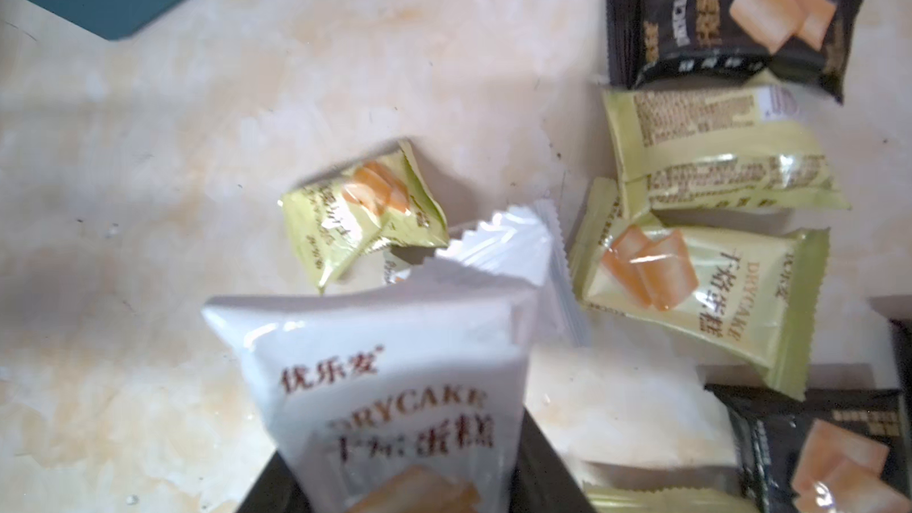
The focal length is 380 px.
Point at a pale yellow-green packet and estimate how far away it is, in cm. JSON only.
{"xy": [368, 210], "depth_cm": 16.5}
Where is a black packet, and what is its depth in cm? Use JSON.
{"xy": [675, 32], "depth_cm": 14.9}
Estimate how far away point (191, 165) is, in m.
0.226
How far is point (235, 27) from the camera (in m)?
0.230
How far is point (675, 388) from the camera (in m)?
0.152
